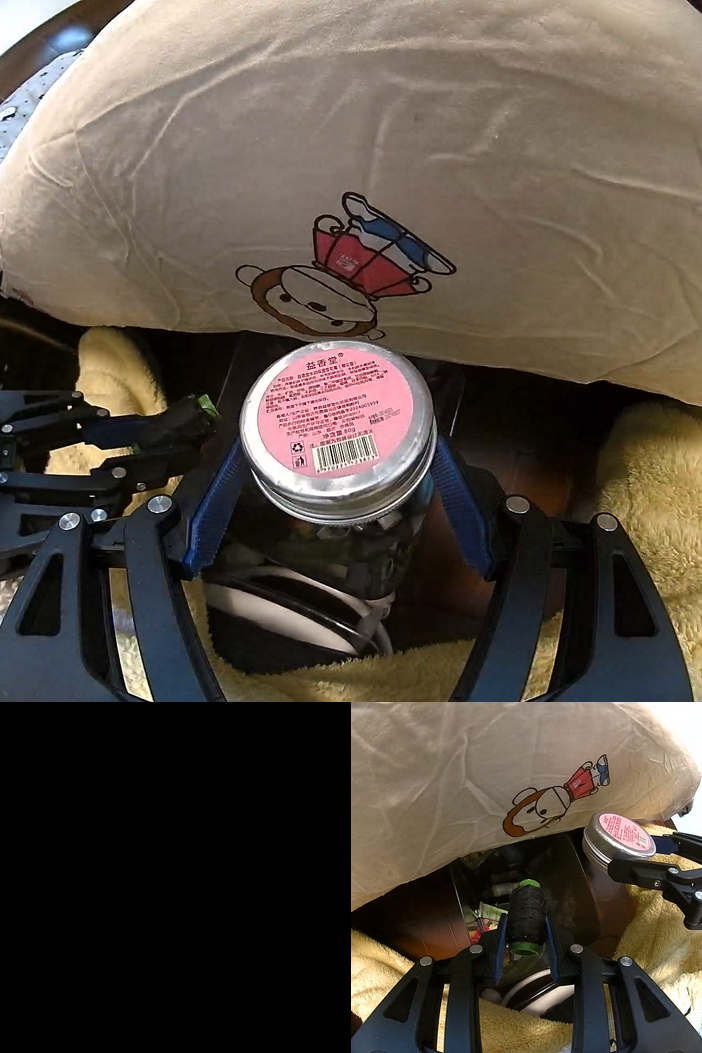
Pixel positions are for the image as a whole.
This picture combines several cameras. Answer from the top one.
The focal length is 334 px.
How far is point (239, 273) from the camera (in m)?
0.162
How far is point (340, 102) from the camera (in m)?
0.070
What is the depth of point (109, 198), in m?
0.121
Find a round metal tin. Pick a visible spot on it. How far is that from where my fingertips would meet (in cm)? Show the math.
Where the fingertips would meet: pixel (338, 447), depth ≈ 12.9 cm
Round metal tin: pixel (337, 428), depth ≈ 9.9 cm
Forward = object depth − fingertip depth = 9.9 − 12.9 = -3.0 cm
Right of the fingertips ≈ -0.1 cm
Down from the fingertips ≈ -1.5 cm
Total distance = √(forward² + right² + down²) = √((-3.0)² + (-0.1)² + (-1.5)²) = 3.4 cm
